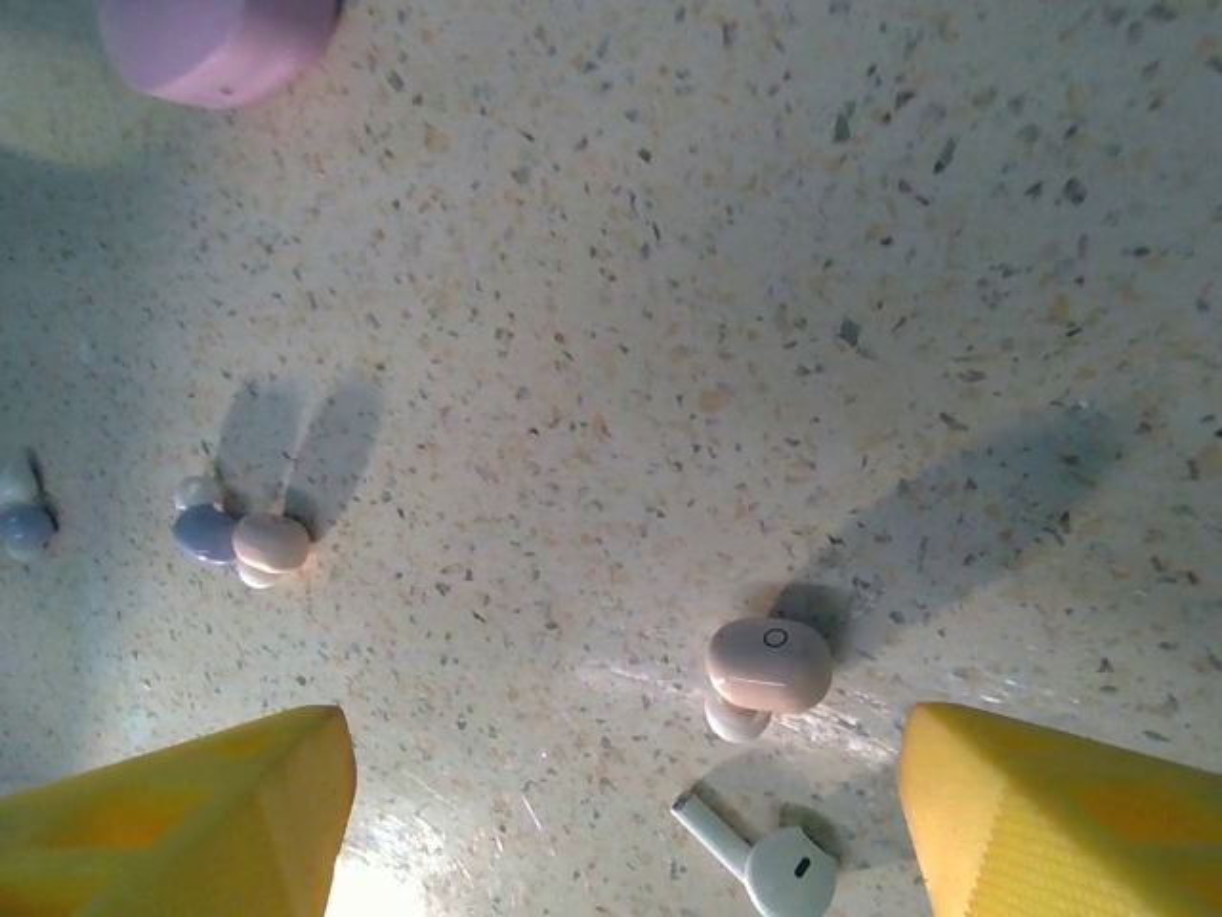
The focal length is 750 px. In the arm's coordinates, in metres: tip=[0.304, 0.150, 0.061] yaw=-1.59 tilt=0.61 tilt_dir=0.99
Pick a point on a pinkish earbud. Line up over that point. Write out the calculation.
Pinkish earbud: pixel (768, 665)
Where the gripper would land: (749, 633)
Offset right in the image ≈ 0.004 m
Offset up in the image ≈ -0.005 m
Image right, in the arm's axes = (cos(yaw), sin(yaw)) = (cos(-1.59), sin(-1.59)) = (-0.019, -1.000)
Image up, in the arm's axes = (-sin(yaw), cos(yaw)) = (1.000, -0.019)
Move = offset right × image right + offset up × image up = 0.004 × (-0.019, -1.000) + (-0.005) × (1.000, -0.019) = (-0.005, -0.004) m
Target = tip + move = (0.304, 0.150) + (-0.005, -0.004) = (0.299, 0.146) m
Distance to move = √((-0.005)² + (-0.004)²) = 0.006 m
Already lined up (within 0.02 m)? 0.006 < 0.02, so yes
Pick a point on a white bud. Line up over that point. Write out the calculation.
White bud: pixel (768, 872)
Where the gripper would land: (749, 633)
Offset right in the image ≈ 0.005 m
Offset up in the image ≈ -0.045 m
Image right, in the arm's axes = (cos(yaw), sin(yaw)) = (cos(-1.59), sin(-1.59)) = (-0.019, -1.000)
Image up, in the arm's axes = (-sin(yaw), cos(yaw)) = (1.000, -0.019)
Move = offset right × image right + offset up × image up = 0.005 × (-0.019, -1.000) + (-0.045) × (1.000, -0.019) = (-0.045, -0.004) m
Target = tip + move = (0.304, 0.150) + (-0.045, -0.004) = (0.259, 0.146) m
Distance to move = √((-0.045)² + (-0.004)²) = 0.045 m
Already lined up (within 0.02 m)? 0.045 ≥ 0.02, so no
